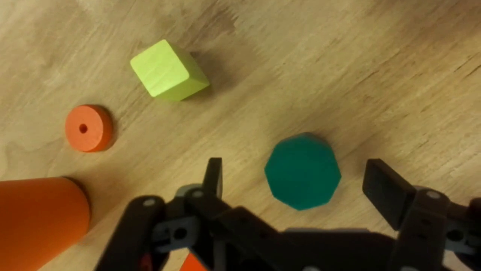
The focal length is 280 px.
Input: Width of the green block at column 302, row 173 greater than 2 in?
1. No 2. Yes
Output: 1
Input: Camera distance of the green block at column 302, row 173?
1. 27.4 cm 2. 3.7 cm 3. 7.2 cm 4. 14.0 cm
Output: 4
